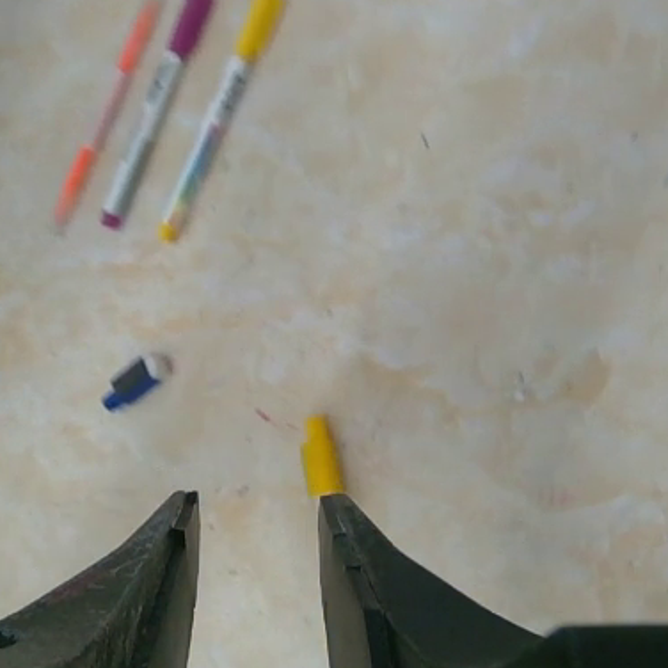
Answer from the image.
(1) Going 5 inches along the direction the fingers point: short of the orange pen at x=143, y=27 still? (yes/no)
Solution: Yes.
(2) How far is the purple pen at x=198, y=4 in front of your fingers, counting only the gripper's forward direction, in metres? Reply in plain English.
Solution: Along the tool axis, the purple pen at x=198, y=4 sits beyond the tool tip by 0.324 metres.
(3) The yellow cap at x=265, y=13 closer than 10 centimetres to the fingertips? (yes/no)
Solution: No.
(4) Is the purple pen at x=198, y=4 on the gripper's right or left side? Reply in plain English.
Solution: With the gripper as reference, the purple pen at x=198, y=4 sits to the left.
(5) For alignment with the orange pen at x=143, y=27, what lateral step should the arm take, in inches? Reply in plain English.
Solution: I need to move sideways to line up with the orange pen at x=143, y=27, and the move is 2.9 inches to the left.
